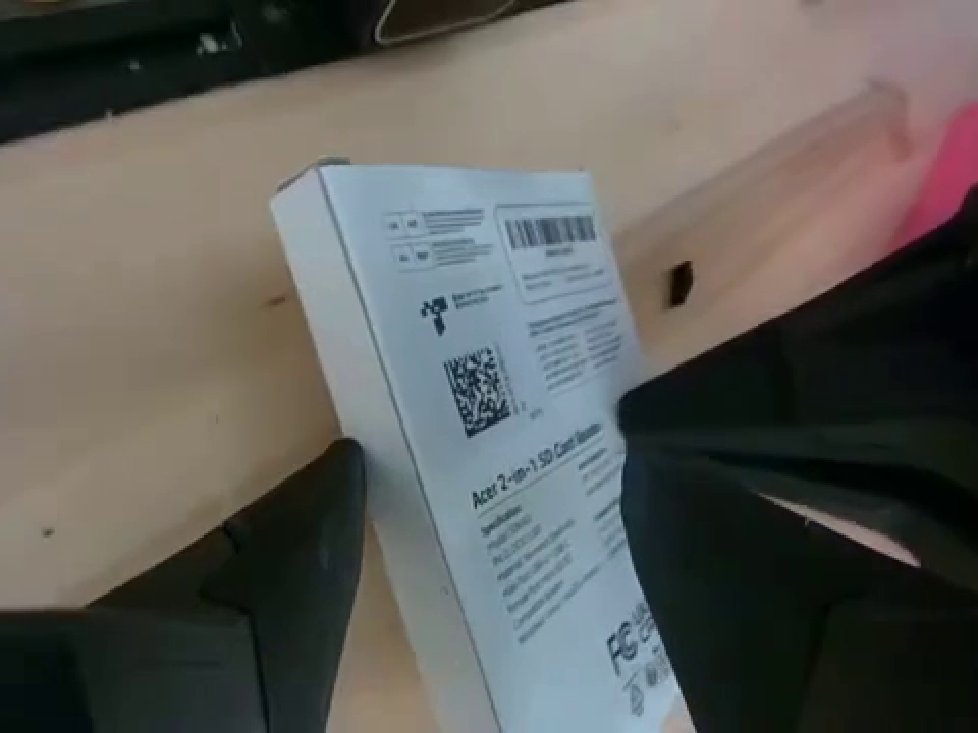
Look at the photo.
[request] Find the distance between the white printed box @ (490, 387) and the camera. Report lengths in centimeters. No need to be exact. Digits only.
[reply] 11
